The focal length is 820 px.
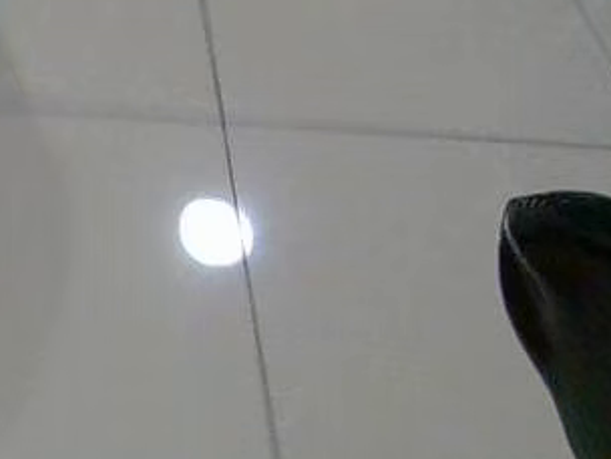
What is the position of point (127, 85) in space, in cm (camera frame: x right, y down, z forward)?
(-18.0, -14.5, 80.7)

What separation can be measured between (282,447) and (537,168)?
17.41 inches

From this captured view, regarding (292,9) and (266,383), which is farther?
(292,9)

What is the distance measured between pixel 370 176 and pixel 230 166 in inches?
5.74

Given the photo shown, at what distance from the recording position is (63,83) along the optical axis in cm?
78.2

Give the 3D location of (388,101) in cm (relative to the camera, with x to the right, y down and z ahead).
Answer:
(8.8, -13.9, 90.8)

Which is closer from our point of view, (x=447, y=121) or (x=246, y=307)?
(x=246, y=307)

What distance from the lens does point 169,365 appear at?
65.7 cm

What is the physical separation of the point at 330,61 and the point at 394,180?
0.530ft

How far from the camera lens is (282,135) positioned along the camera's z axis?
836mm

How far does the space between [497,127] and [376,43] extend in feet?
0.534

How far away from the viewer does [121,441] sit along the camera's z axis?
1.998 feet

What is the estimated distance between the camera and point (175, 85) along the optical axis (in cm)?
82.7

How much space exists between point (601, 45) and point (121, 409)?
0.786 m

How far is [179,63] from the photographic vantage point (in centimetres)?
84.3

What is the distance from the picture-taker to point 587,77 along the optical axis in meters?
1.041

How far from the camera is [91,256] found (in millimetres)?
687

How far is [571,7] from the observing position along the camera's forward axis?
1125mm

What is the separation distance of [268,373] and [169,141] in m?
0.246

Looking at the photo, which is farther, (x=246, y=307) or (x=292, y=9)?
(x=292, y=9)

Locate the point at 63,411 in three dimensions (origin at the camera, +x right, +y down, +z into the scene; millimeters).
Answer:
(-181, 136, 604)
